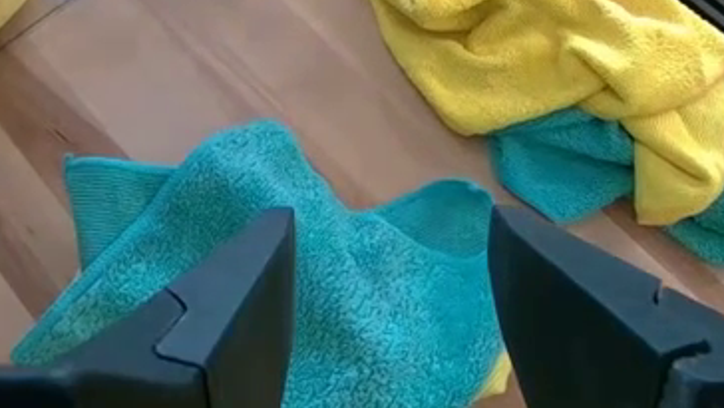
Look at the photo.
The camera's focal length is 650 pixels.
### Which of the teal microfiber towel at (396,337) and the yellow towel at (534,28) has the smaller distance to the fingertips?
The answer is the teal microfiber towel.

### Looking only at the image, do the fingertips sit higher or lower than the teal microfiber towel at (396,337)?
In the image, the fingertips appear higher than the teal microfiber towel at (396,337).

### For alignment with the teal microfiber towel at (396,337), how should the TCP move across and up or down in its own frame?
You'd move 15 mm to the right and 137 mm down.

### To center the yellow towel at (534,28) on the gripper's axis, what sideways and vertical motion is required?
The in-plane displacement from the gripper axis to the yellow towel at (534,28) amounts to 100 mm to the right and 24 mm down.

